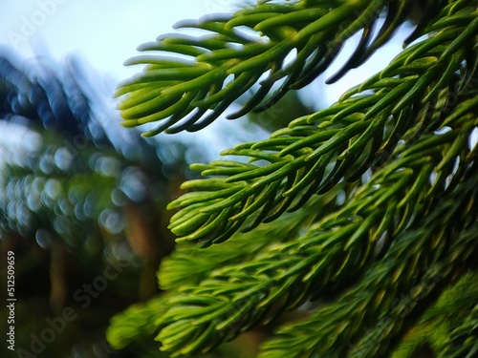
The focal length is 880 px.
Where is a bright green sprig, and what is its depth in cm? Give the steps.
Pixel: (238, 245)
Edge pixels: (160, 280), (334, 203)
Size in pixels = √((334 − 160)² + (280 − 203)²) = 190 px
True size ≈ 5.5 cm
Depth = focal length × true size / size in pixels = 880 × 5.5 / 190 = 25.5 cm
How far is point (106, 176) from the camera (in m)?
0.364
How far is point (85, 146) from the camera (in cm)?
36.7
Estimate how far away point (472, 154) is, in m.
0.196
